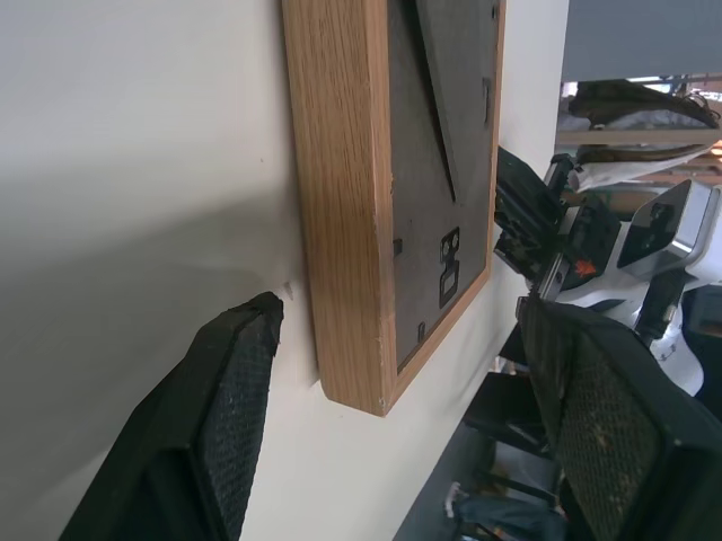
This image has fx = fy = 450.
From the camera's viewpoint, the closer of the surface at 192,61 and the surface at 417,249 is the surface at 192,61.
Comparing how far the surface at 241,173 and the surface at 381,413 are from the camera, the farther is the surface at 381,413.
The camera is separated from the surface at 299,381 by 151 mm.
